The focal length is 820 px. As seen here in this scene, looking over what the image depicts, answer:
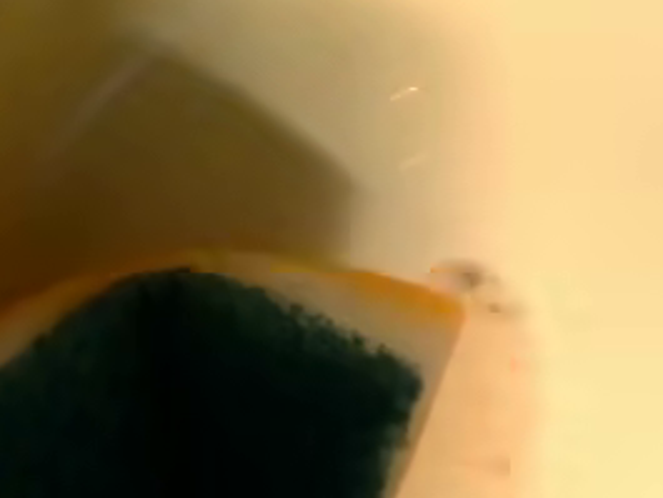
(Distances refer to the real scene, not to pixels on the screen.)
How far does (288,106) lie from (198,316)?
0.030 meters

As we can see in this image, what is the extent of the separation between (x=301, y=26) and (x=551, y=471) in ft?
0.215

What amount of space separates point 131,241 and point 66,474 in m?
0.028

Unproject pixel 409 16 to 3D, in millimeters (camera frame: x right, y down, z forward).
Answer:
(8, -25, 95)

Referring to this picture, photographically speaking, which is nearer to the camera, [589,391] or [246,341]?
[246,341]

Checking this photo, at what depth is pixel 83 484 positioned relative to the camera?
0.068 metres

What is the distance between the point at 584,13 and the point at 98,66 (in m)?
0.059

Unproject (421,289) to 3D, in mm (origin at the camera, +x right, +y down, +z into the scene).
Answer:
(10, 5, 101)

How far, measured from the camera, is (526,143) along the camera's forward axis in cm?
10.6

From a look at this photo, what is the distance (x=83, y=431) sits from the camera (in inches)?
2.72

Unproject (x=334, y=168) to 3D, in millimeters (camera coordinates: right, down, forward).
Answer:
(0, -9, 96)

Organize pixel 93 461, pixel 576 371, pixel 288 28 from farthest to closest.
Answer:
pixel 576 371, pixel 288 28, pixel 93 461

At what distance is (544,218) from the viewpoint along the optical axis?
108 millimetres

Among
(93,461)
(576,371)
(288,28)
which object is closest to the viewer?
(93,461)

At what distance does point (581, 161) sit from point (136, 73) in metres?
0.057

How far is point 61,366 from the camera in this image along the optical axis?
71 millimetres

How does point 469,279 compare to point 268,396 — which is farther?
point 469,279

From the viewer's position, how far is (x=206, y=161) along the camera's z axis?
0.090 m

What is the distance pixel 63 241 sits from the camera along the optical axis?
85mm

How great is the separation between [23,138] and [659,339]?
85mm

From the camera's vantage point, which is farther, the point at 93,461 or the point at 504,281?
the point at 504,281

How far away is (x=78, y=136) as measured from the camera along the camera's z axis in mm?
84

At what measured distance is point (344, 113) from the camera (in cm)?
9.5
